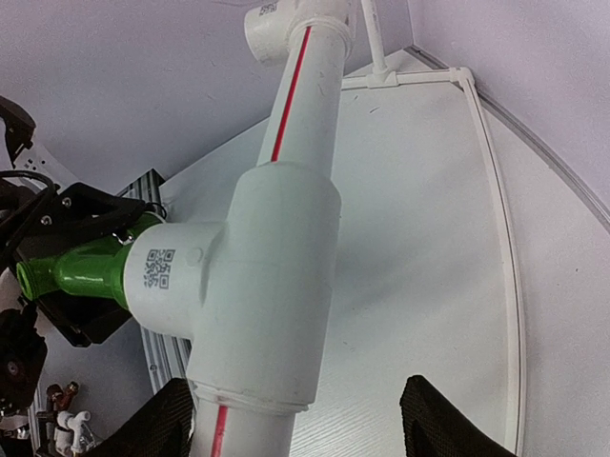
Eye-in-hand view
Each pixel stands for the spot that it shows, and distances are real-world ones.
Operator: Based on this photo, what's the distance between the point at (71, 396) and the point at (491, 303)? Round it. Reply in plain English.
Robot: roughly 81 cm
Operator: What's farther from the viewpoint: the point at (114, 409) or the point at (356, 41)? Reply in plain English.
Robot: The point at (356, 41) is the farther one.
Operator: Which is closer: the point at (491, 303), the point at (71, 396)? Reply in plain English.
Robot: It's the point at (491, 303).
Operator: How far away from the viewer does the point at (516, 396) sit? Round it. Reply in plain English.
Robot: The camera is 33 cm from the point at (516, 396).
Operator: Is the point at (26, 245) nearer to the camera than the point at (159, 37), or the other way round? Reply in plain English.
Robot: The point at (26, 245).
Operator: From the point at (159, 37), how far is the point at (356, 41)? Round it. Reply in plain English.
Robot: Best guess: 45 cm.
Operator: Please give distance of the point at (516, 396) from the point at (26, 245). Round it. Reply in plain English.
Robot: approx 52 cm
